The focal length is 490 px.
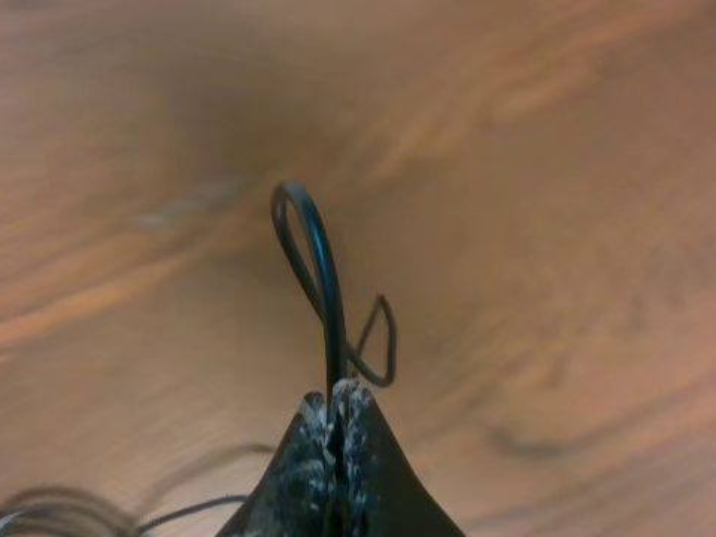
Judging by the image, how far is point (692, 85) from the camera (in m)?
0.415

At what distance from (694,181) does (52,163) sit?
1.556 feet

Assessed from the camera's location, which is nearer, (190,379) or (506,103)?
(190,379)

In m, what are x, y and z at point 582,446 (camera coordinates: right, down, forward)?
(0.143, 0.114, 0.318)

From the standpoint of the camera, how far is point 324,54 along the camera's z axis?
0.374 metres

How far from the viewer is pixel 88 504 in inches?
10.53

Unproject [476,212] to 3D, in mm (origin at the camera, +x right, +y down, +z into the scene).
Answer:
(84, -40, 354)

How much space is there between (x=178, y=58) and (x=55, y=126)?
0.332ft

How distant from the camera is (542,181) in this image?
14.53 inches

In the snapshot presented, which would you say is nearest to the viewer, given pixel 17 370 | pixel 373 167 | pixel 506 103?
pixel 17 370

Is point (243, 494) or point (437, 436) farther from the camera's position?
point (437, 436)

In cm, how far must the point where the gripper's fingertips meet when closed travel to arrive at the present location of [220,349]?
22.3

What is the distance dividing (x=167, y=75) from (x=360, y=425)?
1.152 ft

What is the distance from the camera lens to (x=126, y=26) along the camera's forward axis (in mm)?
357

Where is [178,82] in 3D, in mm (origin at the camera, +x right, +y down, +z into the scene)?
(-134, -138, 350)

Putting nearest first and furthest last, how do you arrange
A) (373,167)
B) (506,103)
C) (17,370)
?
(17,370) < (373,167) < (506,103)

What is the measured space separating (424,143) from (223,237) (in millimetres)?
163

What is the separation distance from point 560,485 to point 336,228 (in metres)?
0.217

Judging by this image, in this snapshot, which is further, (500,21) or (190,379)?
(500,21)

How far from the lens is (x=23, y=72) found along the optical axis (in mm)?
335

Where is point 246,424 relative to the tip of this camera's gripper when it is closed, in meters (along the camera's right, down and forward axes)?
(-0.062, 0.061, 0.197)

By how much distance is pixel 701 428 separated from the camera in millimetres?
333

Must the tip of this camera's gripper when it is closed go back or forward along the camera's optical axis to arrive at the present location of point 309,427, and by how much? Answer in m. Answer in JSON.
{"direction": "back", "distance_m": 0.018}

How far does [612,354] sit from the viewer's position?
33.8 centimetres

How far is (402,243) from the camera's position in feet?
1.113

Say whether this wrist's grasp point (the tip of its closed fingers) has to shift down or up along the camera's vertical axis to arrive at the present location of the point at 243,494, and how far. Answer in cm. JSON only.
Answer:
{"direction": "down", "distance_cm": 9.9}

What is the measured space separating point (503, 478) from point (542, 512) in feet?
0.099
